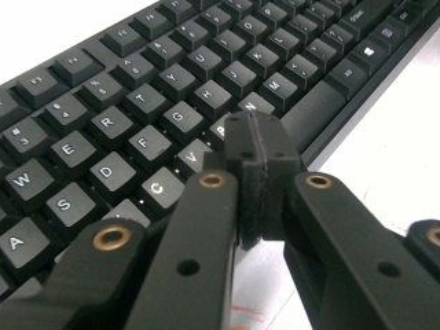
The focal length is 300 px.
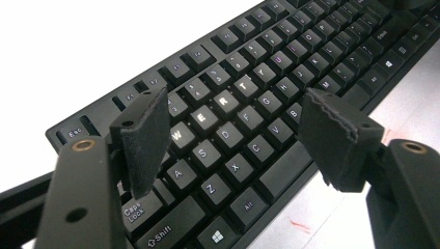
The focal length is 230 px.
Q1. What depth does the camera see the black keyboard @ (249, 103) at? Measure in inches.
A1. 6.1

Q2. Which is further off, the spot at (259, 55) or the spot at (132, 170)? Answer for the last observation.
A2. spot at (259, 55)

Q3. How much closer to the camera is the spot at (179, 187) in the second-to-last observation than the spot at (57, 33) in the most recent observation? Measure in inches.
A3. 2.6

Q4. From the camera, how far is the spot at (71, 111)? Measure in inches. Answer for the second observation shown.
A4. 6.2

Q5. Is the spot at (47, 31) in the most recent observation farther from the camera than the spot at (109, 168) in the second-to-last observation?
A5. yes

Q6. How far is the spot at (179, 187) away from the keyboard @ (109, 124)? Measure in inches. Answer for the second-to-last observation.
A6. 1.7

